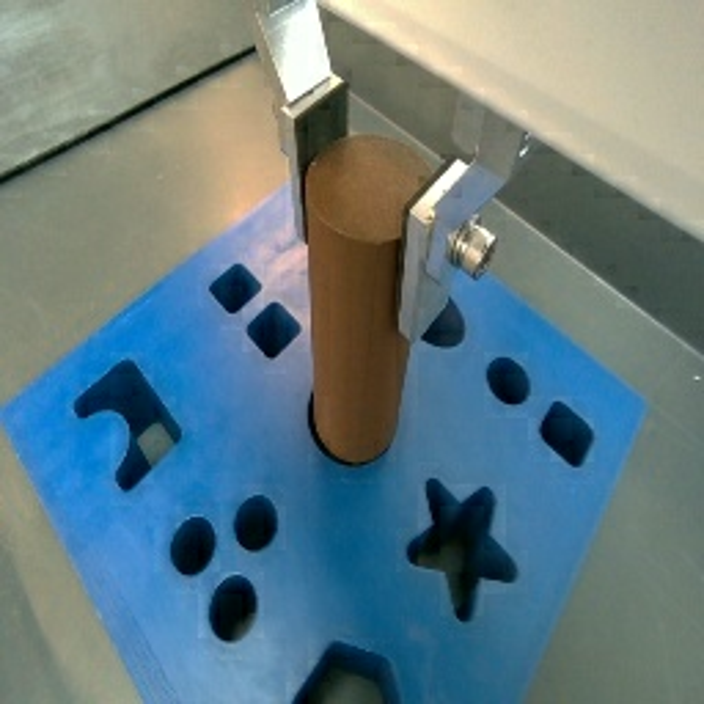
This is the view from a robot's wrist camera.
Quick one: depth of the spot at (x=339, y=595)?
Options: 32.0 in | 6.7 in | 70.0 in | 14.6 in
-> 6.7 in
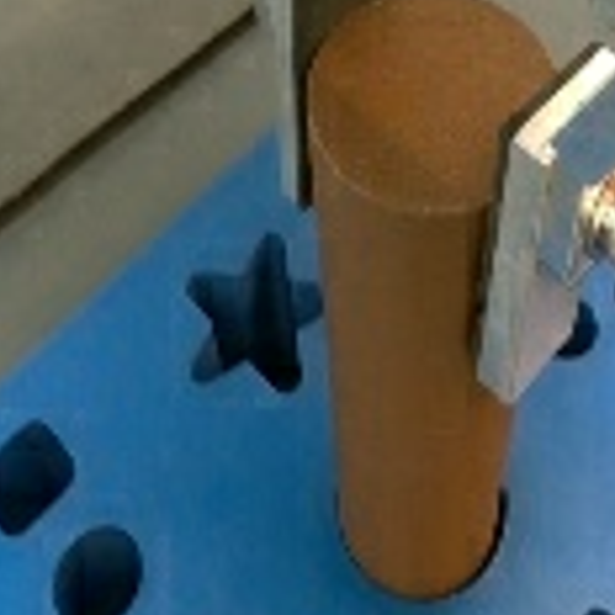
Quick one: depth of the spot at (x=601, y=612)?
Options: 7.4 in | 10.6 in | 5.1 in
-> 7.4 in
